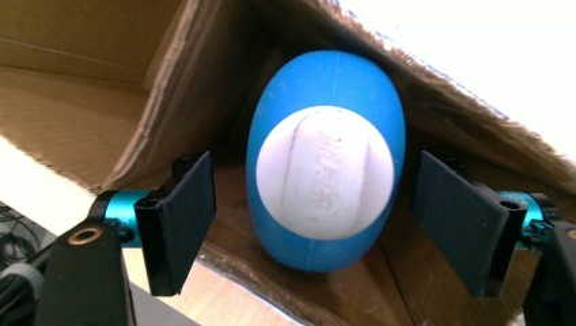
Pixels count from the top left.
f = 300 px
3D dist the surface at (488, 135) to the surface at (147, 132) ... 11.8 centimeters.
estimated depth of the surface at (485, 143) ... 11.9 centimeters.
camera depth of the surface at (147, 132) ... 10.1 centimeters.
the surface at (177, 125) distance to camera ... 13.1 centimeters.
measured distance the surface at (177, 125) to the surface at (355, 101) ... 8.0 centimeters.
